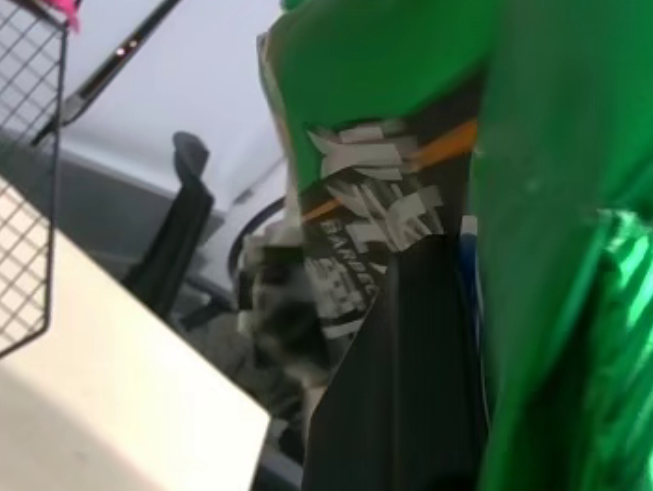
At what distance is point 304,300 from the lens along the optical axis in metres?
0.147

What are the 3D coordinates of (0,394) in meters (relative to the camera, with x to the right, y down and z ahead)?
(-0.201, 0.092, 0.477)

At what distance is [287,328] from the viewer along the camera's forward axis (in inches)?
6.03

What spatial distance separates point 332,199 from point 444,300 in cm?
4.6

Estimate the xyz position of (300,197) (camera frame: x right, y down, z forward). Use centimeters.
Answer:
(-0.4, -0.8, 12.8)

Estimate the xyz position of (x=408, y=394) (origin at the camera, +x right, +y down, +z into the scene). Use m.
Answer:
(0.008, 0.014, 0.069)

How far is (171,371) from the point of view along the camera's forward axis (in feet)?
2.274

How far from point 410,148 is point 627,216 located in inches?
1.93

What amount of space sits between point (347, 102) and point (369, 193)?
1.4 centimetres

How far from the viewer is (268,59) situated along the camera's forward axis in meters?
0.126

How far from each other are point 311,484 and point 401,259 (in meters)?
0.026

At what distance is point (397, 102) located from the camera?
101 mm

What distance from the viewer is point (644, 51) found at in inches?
2.20

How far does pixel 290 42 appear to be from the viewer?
0.384 feet

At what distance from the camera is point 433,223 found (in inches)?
4.09

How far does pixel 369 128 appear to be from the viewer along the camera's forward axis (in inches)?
4.19
